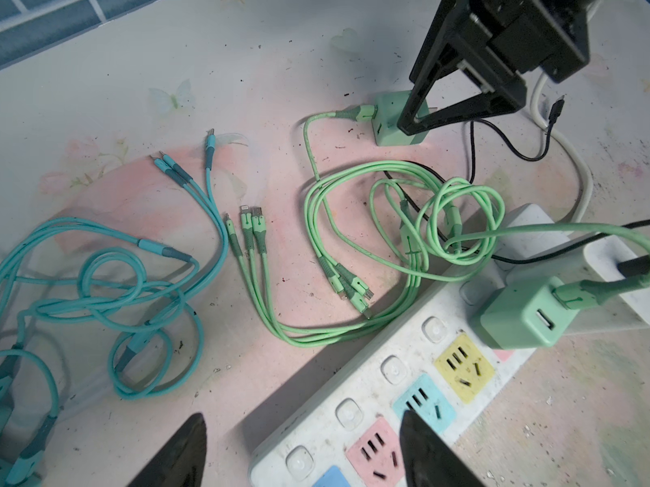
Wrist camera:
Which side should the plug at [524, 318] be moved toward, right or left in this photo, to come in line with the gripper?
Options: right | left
left
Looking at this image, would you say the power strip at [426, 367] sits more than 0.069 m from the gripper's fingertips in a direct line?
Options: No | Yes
Yes
